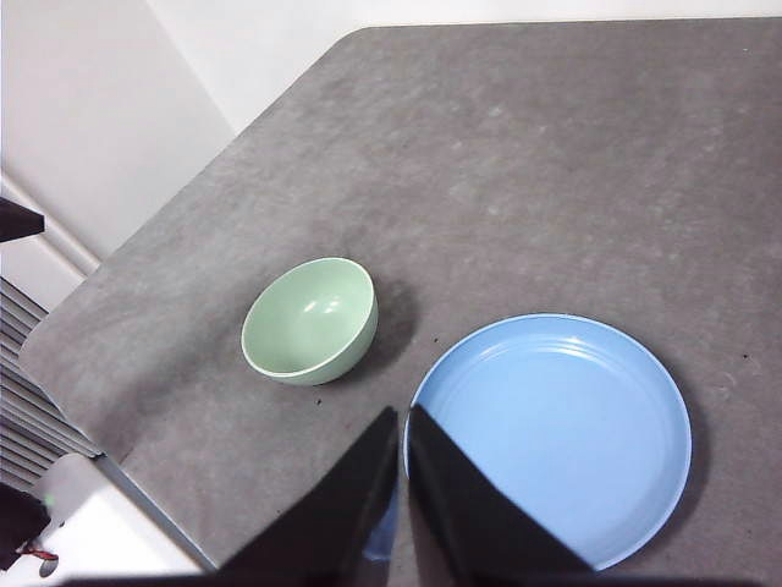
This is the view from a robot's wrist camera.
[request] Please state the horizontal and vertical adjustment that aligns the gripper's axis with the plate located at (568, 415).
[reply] Right 12.6 cm, down 16.5 cm
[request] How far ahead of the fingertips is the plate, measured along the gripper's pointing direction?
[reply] 25.0 cm
